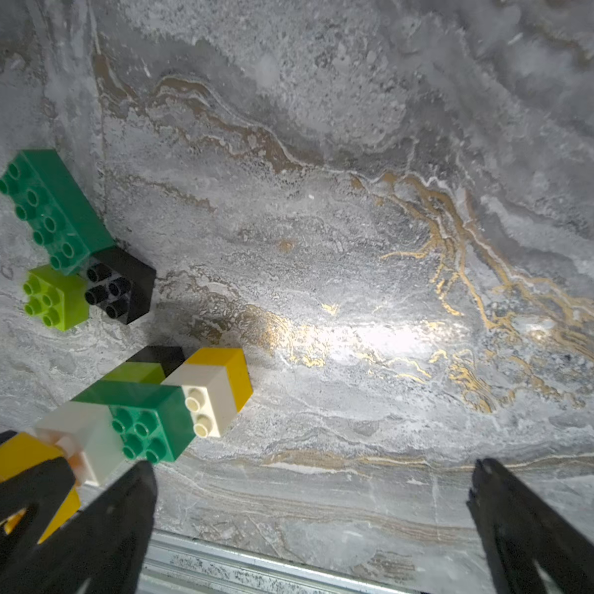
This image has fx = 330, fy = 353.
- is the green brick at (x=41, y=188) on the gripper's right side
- no
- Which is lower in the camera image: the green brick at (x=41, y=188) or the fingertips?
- the fingertips
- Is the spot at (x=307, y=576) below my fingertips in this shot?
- yes
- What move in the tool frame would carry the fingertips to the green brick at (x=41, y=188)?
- left: 16.2 centimetres, up: 5.1 centimetres, forward: 13.2 centimetres
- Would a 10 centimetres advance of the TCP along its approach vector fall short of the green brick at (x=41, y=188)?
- yes
